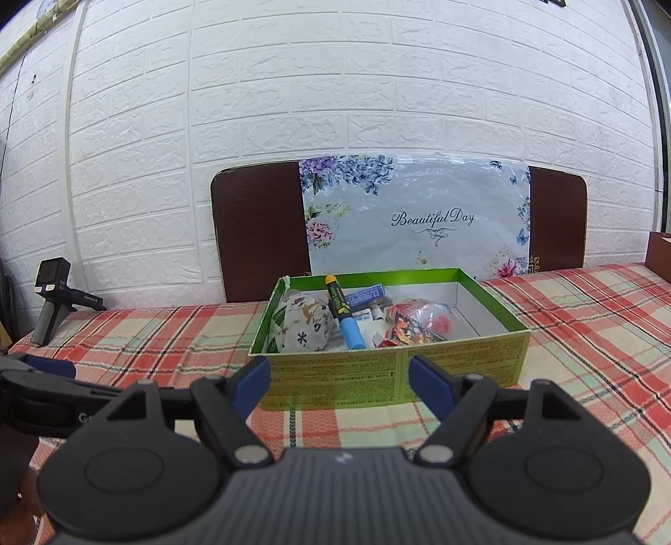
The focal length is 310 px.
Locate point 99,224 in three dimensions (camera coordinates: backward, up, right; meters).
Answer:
(-0.506, 0.139, -0.524)

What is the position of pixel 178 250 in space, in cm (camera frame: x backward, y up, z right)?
(-55.1, 7.7, -32.7)

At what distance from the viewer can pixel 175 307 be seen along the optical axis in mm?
552

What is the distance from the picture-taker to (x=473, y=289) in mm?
410

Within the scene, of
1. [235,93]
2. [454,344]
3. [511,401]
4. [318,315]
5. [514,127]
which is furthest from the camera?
[514,127]

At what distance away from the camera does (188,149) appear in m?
0.49

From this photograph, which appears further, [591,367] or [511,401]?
[591,367]

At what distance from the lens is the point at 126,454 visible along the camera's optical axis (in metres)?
0.05

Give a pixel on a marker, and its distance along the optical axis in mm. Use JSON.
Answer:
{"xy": [342, 312], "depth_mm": 323}

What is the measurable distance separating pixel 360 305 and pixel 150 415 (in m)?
0.34

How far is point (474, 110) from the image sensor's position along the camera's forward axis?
0.52m

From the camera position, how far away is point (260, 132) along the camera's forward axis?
1.642ft

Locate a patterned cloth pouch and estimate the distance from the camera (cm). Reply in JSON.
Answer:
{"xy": [303, 323], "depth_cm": 30.8}

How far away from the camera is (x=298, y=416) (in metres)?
0.28

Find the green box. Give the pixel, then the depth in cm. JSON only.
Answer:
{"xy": [390, 369], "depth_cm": 27.4}

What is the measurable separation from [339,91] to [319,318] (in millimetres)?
435

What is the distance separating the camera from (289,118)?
1.637 feet

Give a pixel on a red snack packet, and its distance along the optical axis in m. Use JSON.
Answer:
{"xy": [413, 323], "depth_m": 0.326}

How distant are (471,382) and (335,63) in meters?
0.59

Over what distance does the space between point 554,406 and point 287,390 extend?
24.6cm
